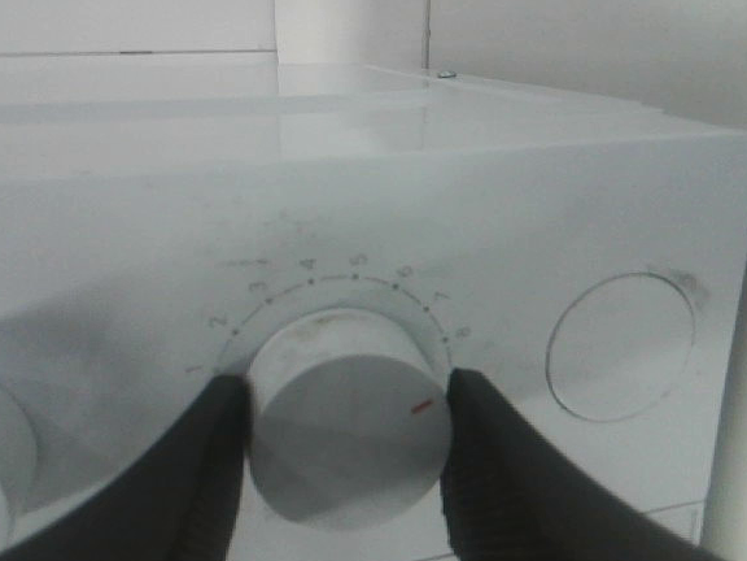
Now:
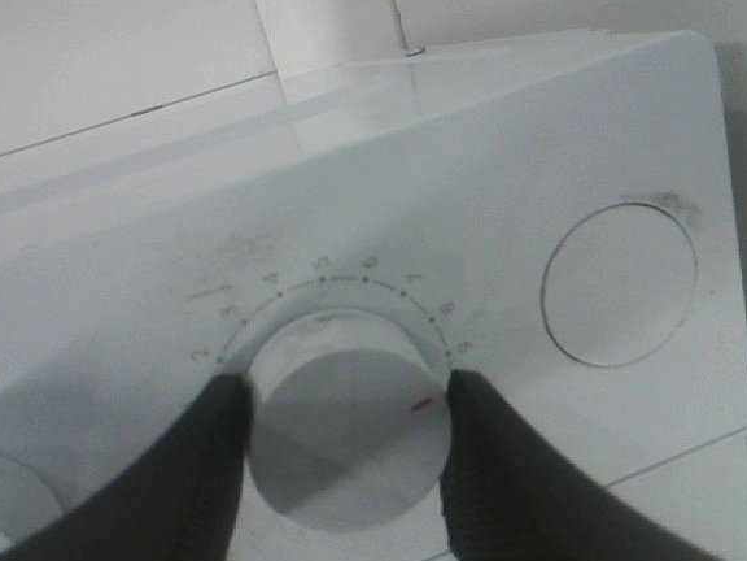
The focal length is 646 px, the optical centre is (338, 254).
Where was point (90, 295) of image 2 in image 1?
[126, 237]
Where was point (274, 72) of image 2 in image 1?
[273, 50]
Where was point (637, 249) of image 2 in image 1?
[646, 318]
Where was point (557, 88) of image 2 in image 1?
[618, 150]
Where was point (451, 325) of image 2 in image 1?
[462, 350]
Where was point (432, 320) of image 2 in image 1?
[445, 340]
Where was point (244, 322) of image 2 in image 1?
[269, 301]
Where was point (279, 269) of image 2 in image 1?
[317, 257]
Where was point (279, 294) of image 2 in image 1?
[310, 281]
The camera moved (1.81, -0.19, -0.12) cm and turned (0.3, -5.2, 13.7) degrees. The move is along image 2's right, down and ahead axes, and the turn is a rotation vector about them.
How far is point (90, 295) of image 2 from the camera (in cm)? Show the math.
Same point in image 1: (126, 237)
Lens distortion: small
With the camera's turn undone = (126, 237) rotated by (-0.3, 5.2, -13.7) degrees = (191, 283)
Shift in x = 191 - 90 = 101 px
Pixels from centre = 191 - 338 = -147 px
Depth = (focal length × move right - pixels from centre × move ahead) / shift = (646 × 1.81 - (-147) × (-0.12)) / 101 = (1169.26 - 17.64) / 101 = 1151.62 / 101 = 11.4 cm
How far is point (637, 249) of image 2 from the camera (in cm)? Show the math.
Same point in image 1: (646, 318)
Lens distortion: small
With the camera's turn undone = (646, 318) rotated by (-0.3, 5.2, -13.7) degrees = (728, 239)
Shift in x = 728 - 637 = 91 px
Pixels from centre = 728 - 338 = 390 px
Depth = (focal length × move right - pixels from centre × move ahead) / shift = (646 × 1.81 - 390 × (-0.12)) / 91 = (1169.26 - (-46.8)) / 91 = 1216.06 / 91 = 13.4 cm
